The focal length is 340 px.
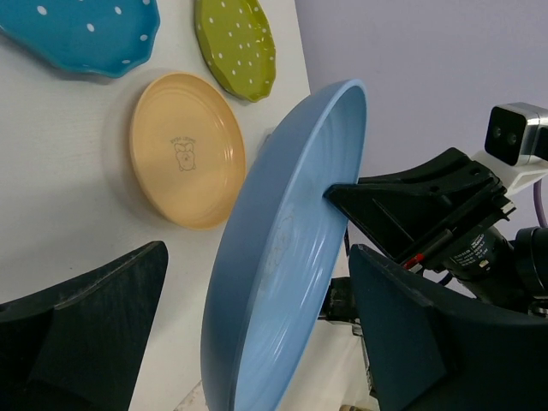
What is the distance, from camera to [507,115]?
255mm

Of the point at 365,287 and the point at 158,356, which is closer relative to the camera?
the point at 365,287

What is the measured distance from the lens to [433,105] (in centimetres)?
73.1

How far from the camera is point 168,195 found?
0.40 metres

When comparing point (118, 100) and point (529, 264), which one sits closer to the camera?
point (529, 264)

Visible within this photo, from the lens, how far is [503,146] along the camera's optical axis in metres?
0.26

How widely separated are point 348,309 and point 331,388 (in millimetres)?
335

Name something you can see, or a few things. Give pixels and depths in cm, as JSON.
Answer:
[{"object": "plate", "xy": [282, 282], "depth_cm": 23.4}]

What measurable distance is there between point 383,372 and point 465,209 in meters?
0.19

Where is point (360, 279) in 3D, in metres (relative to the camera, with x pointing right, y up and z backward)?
(0.035, -0.027, -0.131)

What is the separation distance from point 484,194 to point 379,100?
1.967 ft

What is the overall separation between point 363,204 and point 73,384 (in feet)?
0.72

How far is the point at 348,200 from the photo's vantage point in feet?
0.84

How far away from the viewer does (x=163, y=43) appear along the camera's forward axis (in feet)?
1.34

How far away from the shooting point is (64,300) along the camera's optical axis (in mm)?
82

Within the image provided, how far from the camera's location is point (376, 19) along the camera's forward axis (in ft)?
2.40

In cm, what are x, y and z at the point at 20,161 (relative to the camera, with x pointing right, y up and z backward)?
(-20.7, 4.1, -27.5)

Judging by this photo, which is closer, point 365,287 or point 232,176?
point 365,287
